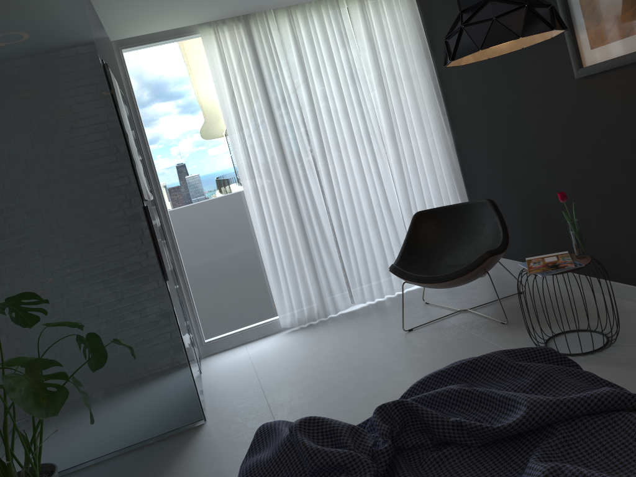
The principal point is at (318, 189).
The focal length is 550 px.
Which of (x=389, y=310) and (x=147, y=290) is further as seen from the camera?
(x=389, y=310)

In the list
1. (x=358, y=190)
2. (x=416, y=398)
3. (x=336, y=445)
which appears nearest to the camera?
(x=336, y=445)

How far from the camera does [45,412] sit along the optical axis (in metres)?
1.96

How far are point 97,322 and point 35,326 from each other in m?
0.30

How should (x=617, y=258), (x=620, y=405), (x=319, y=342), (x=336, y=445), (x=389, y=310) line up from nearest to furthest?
(x=620, y=405), (x=336, y=445), (x=617, y=258), (x=319, y=342), (x=389, y=310)

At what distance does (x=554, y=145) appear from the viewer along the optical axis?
348cm

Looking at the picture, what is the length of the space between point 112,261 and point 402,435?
2.12 m

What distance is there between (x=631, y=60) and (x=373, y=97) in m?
2.12

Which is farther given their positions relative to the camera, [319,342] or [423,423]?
[319,342]

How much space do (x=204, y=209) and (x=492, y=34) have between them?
264 cm

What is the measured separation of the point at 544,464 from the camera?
1.09 meters

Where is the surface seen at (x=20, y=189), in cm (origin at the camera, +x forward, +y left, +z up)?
(288, 156, 0)

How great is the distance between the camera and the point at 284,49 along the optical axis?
4.37 metres

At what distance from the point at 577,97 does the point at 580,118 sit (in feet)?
0.42

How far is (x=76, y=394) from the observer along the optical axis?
295cm

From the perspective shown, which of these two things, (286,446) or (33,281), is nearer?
(286,446)

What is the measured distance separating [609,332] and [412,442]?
6.56ft

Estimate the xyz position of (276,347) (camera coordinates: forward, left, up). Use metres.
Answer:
(4.07, 0.31, -1.17)

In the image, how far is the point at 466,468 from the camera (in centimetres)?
123

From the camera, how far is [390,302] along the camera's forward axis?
4429mm

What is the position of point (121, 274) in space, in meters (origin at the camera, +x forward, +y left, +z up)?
(3.00, 1.08, -0.46)

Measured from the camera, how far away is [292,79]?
14.3 ft

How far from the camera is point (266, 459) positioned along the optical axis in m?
1.38
